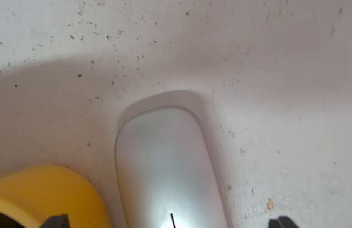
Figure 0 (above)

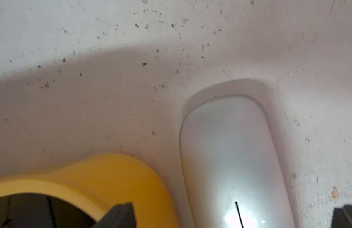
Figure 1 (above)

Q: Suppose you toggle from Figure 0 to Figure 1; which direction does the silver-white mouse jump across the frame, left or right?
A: right
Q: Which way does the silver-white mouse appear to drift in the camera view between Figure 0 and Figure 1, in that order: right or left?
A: right
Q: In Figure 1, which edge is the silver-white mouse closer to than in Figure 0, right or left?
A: right
